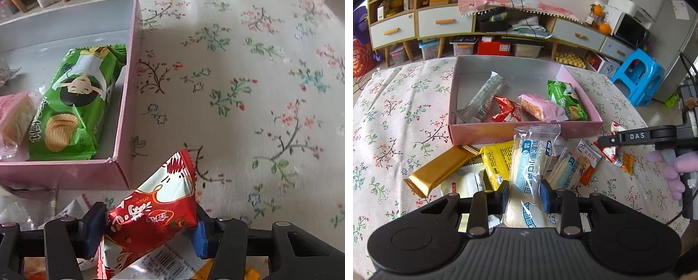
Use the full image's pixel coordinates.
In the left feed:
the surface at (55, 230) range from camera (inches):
3.2
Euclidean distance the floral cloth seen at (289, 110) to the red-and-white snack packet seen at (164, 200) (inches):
5.9
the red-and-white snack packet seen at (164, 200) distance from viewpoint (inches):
4.6
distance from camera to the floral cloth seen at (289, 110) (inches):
8.3
